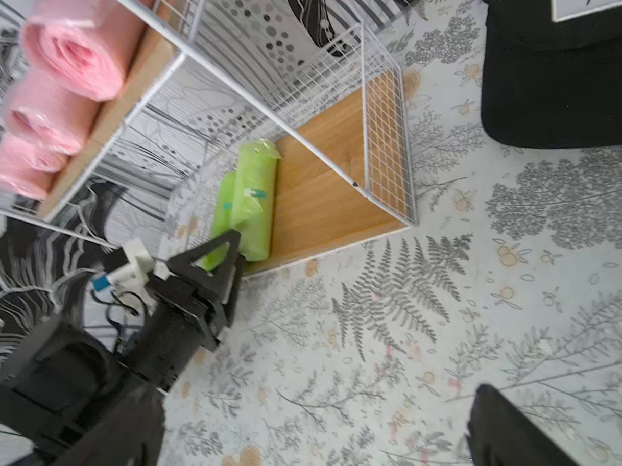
So that the arms' paths don't cross, which object should the right-hand arm in the image handle, the pale pink roll located at column 46, row 114 or the green roll located at column 257, row 152?
The green roll.
Are both of these false from the camera's view: 'the green roll located at column 257, row 152 is left of the gripper' and 'the gripper is right of the green roll located at column 257, row 152'?
No.
Suppose the picture were reflected as in a mirror. Where would the pale pink roll located at column 46, row 114 sit relative to the gripper, right or left?
Right.
